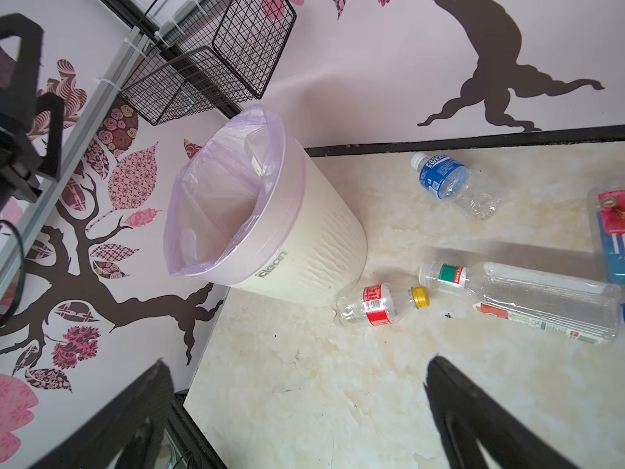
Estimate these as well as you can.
Q1. Tell me the distance from the camera to the spot at pixel (331,225). Answer in cm. Number only.
A1. 41.6

Q2. Tell me the distance from the camera to the spot at pixel (527,20). Answer in cm. Number only.
A2. 34.9

Q3. Tell me the distance from the camera to the spot at pixel (413,145). Answer in cm. Number only.
A3. 59.4

